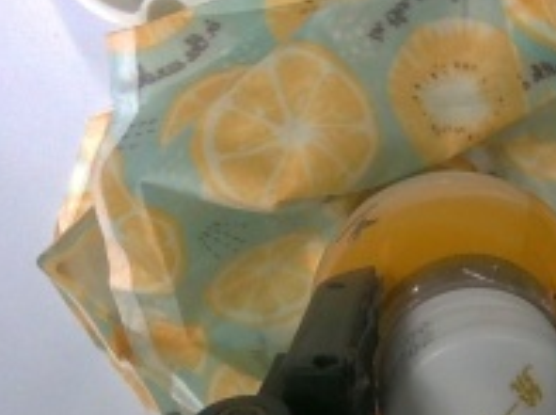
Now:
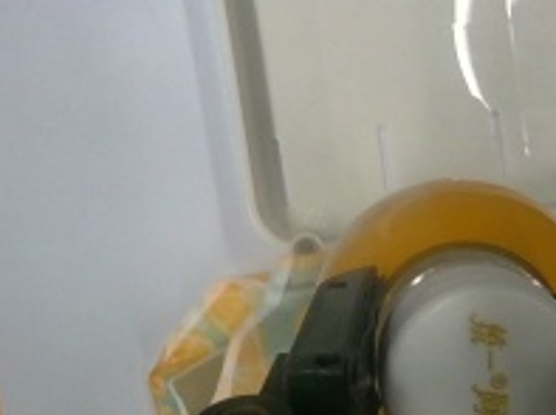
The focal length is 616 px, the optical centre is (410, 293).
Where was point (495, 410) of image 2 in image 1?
moved
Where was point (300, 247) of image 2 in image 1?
[152, 11]
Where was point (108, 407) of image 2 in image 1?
[23, 319]
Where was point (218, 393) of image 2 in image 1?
[109, 260]
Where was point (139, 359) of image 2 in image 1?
[35, 249]
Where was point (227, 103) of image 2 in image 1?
out of view
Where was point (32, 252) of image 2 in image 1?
out of view
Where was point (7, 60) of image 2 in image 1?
out of view
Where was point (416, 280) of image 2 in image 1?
moved
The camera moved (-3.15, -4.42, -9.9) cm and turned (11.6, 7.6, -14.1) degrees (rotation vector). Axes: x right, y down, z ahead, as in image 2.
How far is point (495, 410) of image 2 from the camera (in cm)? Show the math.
Match in image 1: it moved, so can't triangulate
Depth ≈ 9.1 cm
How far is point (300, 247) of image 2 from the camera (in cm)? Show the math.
Match in image 1: (152, 11)
Lens distortion: small
Without the rotation = (152, 11) rotated by (-11.6, -7.6, 14.1) degrees = (138, 77)
Shift in y = 77 − 247 = -170 px
Pixels from centre = 77 − 293 = -216 px
Depth = (focal length × move down − pixels from centre × move ahead) ÷ shift = (616 × (-4.42) − (-216) × (-9.9)) ÷ (-170) = (-2722.72 − 2138.4) ÷ (-170) = -4861.12 ÷ (-170) = 28.6 cm
